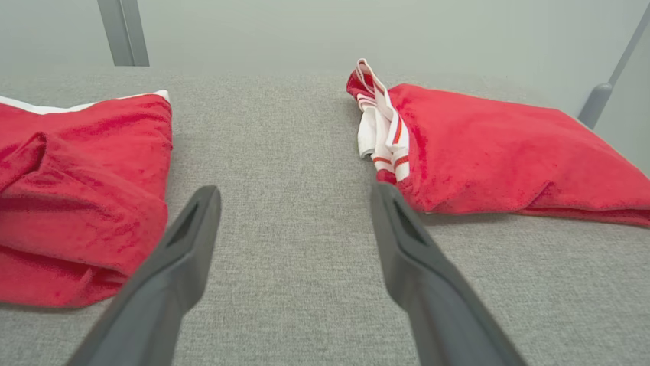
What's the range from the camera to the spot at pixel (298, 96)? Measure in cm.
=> about 37.9 centimetres
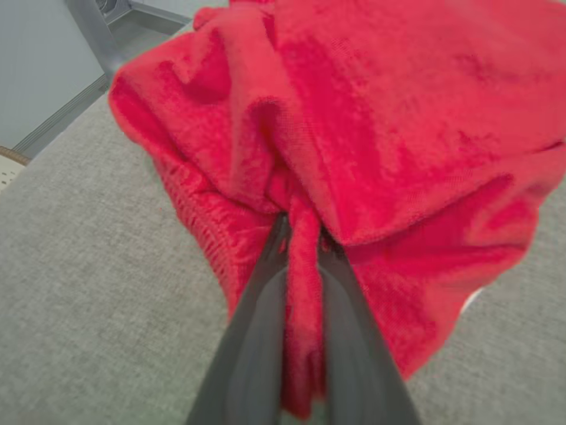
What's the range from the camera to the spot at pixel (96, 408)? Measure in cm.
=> about 9.2 centimetres
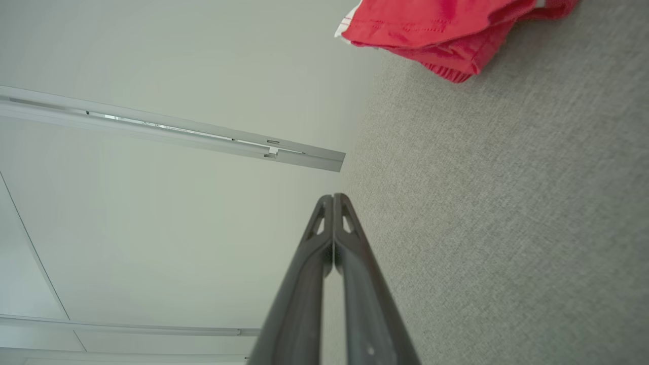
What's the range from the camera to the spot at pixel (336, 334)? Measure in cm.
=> about 32.8 centimetres
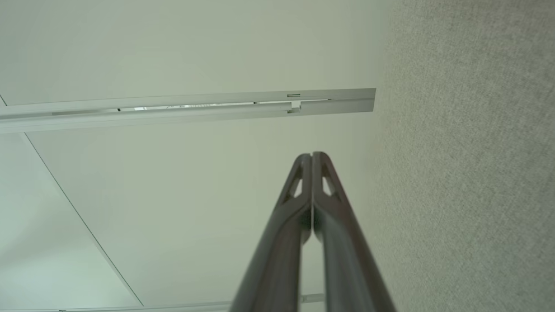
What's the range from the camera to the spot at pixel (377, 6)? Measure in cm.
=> about 58.6 centimetres
